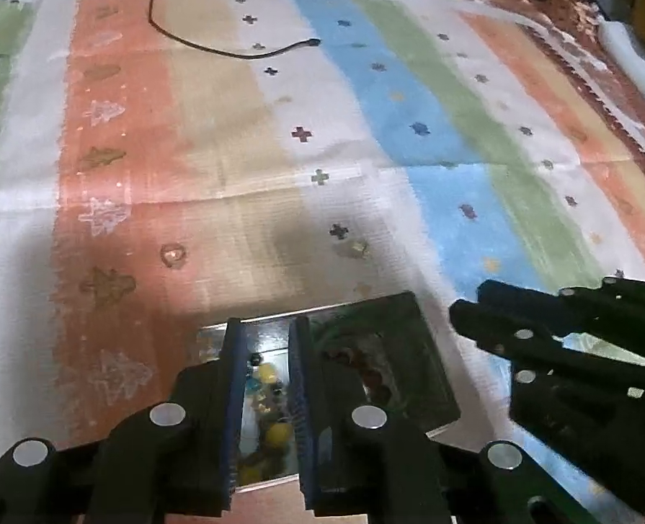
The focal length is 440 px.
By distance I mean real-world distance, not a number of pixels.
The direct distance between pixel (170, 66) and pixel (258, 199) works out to 8.1 in.
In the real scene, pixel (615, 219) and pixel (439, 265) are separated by 12.8 in, point to point.
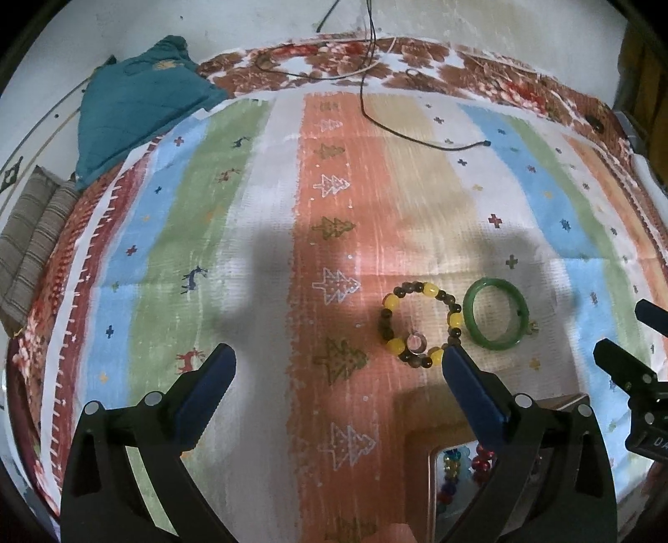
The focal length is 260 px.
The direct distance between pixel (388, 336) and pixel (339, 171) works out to 8.1 in.
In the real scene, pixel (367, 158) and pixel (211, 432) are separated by 13.7 in, point to point.
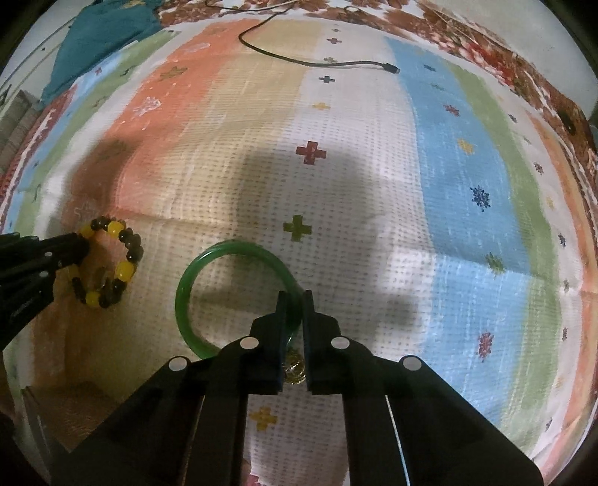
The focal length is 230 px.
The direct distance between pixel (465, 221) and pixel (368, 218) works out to 3.1 in.
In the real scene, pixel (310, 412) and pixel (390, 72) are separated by 12.9 in, point to point.
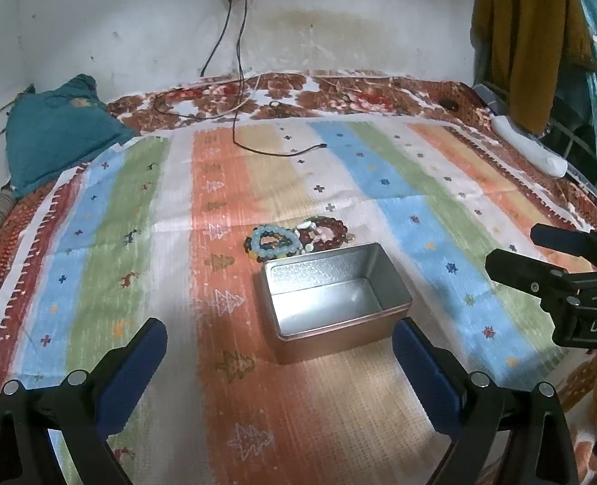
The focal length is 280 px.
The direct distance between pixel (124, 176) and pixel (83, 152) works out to 8.9 in.
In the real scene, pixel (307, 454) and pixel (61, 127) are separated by 37.4 in, point to point.
